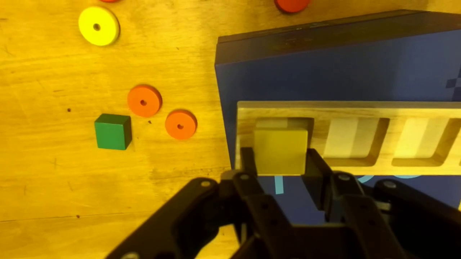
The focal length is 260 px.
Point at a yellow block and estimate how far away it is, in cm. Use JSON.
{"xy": [281, 152], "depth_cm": 15.8}
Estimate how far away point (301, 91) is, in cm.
17.7
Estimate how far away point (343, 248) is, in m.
0.09
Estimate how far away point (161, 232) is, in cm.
8.9
